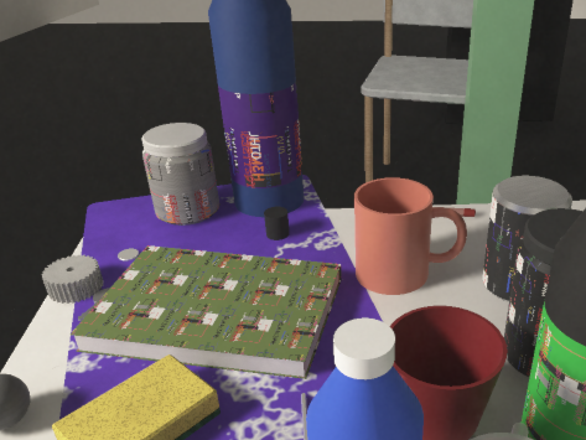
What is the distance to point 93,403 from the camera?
48.8 cm

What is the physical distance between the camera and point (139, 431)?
0.459m

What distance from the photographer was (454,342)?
1.571 ft

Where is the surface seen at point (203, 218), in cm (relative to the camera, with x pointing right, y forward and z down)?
(-10.4, 75.7, -0.1)

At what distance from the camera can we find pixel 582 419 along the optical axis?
34.2 centimetres

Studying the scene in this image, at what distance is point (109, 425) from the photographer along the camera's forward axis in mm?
467

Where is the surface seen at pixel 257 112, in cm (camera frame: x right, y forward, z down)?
(-3.8, 69.6, -11.8)

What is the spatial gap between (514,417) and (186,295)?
320mm

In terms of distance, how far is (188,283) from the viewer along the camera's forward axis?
622mm

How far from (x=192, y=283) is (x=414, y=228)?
0.223 meters

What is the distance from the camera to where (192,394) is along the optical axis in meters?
0.485

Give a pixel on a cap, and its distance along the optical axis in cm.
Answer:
(276, 223), 70.5 cm

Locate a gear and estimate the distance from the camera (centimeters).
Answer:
(72, 279), 63.7 centimeters

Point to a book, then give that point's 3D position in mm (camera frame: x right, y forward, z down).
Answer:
[214,311], at (-70, 580, 85)

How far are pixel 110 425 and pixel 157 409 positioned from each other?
3.3cm

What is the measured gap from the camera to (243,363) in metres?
0.535
